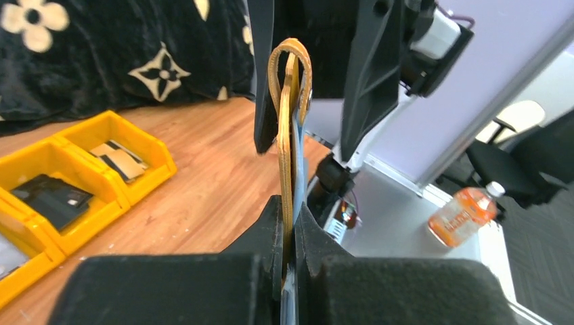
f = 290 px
Q: What's the range from the camera to the yellow tray @ (x=106, y=128)? Answer in a sentence.
A: It's 60.4cm away.
Q: What is the longest dimension of the orange bottle? Answer in a sentence.
A: It's 19.9cm long.
Q: How far do you reckon the yellow tray @ (x=106, y=128) is from the orange bottle @ (x=455, y=223)? Answer in a sentence.
A: I'd say 83.6cm.
Q: What's the camera depth reading for the orange bottle? Tell me briefly.
A: 72.9cm.
